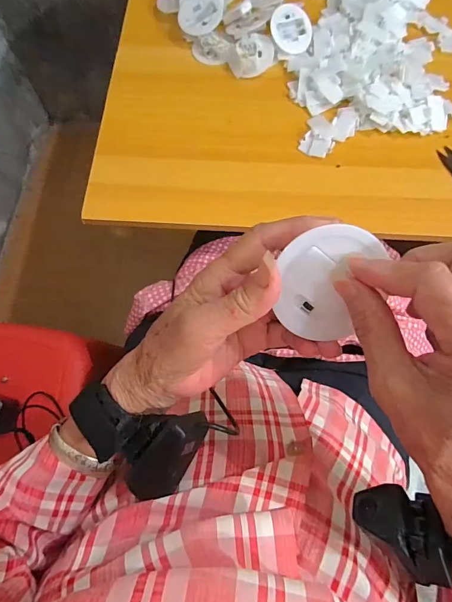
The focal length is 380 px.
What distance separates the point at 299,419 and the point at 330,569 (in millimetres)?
105

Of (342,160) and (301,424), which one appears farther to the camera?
(342,160)

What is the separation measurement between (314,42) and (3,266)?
92.1 centimetres

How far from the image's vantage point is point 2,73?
93.5 cm

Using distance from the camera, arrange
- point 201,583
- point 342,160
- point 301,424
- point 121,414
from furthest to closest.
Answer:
point 342,160 > point 301,424 > point 121,414 > point 201,583

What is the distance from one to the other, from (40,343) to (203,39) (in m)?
0.571

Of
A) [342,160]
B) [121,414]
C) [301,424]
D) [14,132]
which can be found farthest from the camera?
[14,132]

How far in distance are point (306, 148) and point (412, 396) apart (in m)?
0.422

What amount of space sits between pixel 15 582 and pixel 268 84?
2.026ft

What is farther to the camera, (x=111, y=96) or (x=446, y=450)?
(x=111, y=96)

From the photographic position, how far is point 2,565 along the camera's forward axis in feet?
0.730

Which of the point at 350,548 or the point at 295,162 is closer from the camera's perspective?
the point at 350,548

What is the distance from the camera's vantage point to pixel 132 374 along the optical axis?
239 mm

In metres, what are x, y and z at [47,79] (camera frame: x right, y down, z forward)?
(-0.504, -0.626, 1.048)

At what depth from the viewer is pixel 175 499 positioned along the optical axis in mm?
255

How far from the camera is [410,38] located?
22.62 inches

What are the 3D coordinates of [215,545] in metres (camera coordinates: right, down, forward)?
(-0.006, 0.134, 0.209)

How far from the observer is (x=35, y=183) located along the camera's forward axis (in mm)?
1086

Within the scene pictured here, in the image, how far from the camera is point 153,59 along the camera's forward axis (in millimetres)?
574

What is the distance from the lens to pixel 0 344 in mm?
638

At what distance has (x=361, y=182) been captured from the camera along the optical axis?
518 millimetres

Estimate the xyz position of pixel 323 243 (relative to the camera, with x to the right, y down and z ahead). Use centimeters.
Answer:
(5.2, -3.1, 20.5)

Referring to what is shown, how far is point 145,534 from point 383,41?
670 millimetres
